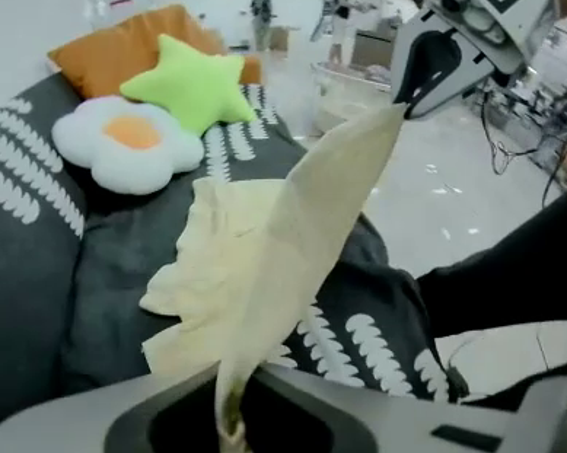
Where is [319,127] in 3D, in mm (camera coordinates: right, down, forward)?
(259, -666, 1475)

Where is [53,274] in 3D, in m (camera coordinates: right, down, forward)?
(-0.335, 0.062, 0.208)

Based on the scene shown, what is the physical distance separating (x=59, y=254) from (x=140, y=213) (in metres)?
0.171

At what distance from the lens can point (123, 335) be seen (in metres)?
0.221

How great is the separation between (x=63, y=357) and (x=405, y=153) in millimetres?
1905

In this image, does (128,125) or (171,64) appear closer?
(128,125)

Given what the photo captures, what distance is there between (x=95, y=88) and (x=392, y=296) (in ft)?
2.621

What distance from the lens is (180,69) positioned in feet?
1.575

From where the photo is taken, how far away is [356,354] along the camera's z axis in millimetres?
254

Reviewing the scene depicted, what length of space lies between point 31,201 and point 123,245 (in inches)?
6.79

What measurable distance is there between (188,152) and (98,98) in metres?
0.287

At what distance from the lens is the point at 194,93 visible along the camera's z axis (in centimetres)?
51.6

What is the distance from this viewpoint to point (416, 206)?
44.65 inches

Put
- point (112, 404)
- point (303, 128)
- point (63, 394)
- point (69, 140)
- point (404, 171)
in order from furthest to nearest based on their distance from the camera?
1. point (303, 128)
2. point (404, 171)
3. point (69, 140)
4. point (63, 394)
5. point (112, 404)

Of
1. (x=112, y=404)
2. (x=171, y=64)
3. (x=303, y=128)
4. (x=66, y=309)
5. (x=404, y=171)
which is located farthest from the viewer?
(x=303, y=128)

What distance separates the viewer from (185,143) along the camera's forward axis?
0.453 metres

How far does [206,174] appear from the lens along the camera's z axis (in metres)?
0.457

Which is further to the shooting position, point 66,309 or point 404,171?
point 404,171

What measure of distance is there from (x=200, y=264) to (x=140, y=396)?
0.263 meters

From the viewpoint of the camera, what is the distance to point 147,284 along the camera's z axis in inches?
10.77

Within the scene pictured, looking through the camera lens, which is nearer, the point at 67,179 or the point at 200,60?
the point at 67,179

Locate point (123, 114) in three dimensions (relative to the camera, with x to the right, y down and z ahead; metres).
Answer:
(-0.363, -0.286, 0.415)

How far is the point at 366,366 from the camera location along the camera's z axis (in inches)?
9.65
